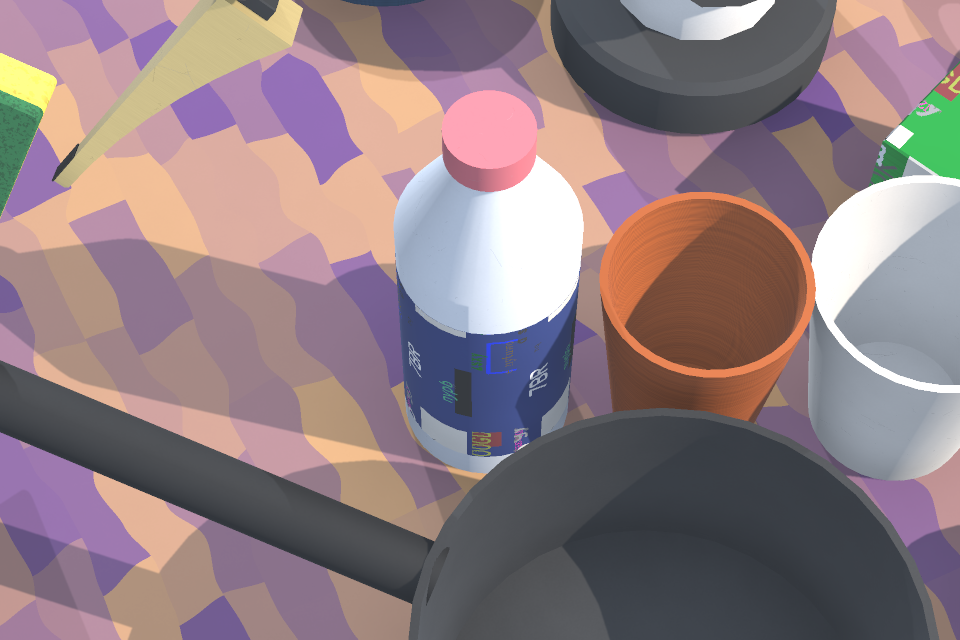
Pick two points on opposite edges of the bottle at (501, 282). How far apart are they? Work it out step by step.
Physical size ≈ 6.3 cm
Opposite edges: (396, 274), (578, 289)
Apparent size = sqrt((578 - 396)^2 + (289 - 274)^2) = 183 px
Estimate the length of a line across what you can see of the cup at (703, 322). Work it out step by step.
Physical size ≈ 7.7 cm
Opposite edges: (697, 410), (714, 193)
Apparent size = sqrt((714 - 697)^2 + (410 - 193)^2) = 218 px
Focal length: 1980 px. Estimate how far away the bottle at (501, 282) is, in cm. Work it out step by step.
Depth = focal length * physical size / apparent size = 1980 * 6.3 / 183 = 68.2 cm
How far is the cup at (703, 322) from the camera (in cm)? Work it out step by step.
Depth = focal length * physical size / apparent size = 1980 * 7.7 / 218 = 69.9 cm
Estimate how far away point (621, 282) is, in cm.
71.5
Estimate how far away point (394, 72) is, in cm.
86.0
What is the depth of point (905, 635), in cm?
66.1
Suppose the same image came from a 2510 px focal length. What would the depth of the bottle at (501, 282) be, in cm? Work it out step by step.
Depth = focal length * physical size / apparent size = 2510 * 6.3 / 183 = 86.4 cm
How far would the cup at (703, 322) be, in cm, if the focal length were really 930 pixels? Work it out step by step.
Depth = focal length * physical size / apparent size = 930 * 7.7 / 218 = 32.8 cm
